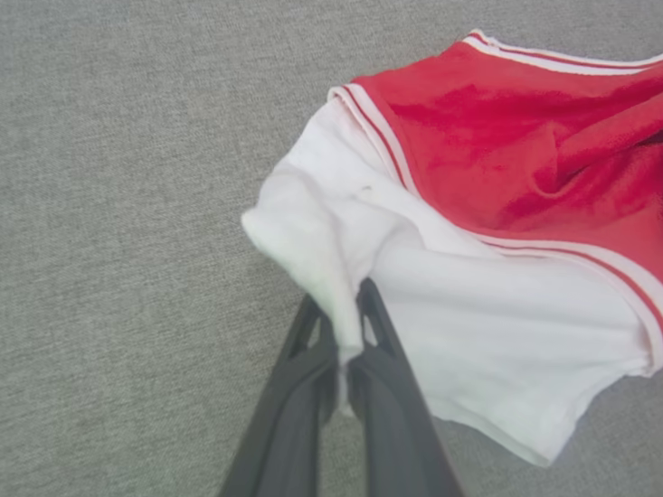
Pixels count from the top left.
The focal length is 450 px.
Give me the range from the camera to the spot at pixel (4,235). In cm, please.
16.6 centimeters
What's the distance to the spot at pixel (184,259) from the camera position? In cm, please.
16.7 centimeters
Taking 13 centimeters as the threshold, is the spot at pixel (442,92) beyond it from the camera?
yes
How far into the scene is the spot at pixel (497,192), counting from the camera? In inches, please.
6.8 inches
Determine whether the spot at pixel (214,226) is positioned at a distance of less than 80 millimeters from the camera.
no
